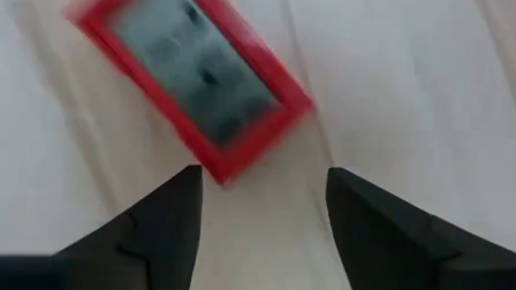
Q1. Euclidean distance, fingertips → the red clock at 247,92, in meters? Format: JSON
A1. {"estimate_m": 0.031}

